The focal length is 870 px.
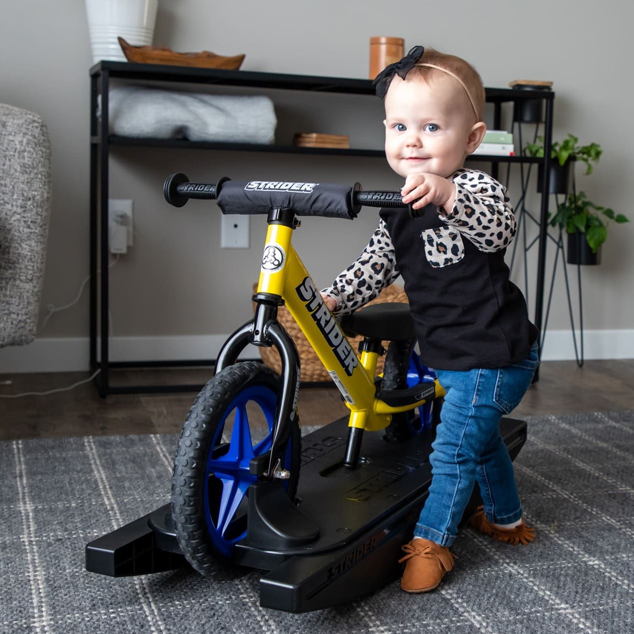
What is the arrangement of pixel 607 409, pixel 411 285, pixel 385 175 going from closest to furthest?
pixel 411 285
pixel 607 409
pixel 385 175

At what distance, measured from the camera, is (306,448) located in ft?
4.69

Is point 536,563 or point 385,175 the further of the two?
point 385,175

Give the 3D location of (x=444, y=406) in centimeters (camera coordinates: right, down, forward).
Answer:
(19, 13, 128)

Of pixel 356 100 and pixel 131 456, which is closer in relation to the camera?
pixel 131 456

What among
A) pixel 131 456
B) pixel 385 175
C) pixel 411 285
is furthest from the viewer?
pixel 385 175

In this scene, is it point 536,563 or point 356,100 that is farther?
point 356,100

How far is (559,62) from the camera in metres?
2.76

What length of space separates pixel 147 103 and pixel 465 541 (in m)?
1.33

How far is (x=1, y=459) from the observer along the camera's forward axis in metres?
1.68

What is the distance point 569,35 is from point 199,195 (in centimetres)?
198

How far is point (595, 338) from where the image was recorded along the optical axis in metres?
2.89

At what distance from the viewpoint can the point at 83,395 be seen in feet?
7.30

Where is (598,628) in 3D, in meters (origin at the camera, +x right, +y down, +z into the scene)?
(0.36, 0.40, 1.11)

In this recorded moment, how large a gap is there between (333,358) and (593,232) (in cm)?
162

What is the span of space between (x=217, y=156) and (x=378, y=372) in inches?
30.8

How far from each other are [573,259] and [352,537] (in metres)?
1.82

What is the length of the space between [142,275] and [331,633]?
161cm

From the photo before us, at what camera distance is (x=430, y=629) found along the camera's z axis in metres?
1.09

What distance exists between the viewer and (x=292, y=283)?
3.73 ft

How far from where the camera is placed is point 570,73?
2.78 meters

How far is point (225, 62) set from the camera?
219cm

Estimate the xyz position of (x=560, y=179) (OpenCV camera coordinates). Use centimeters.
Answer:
(72, -41, 255)
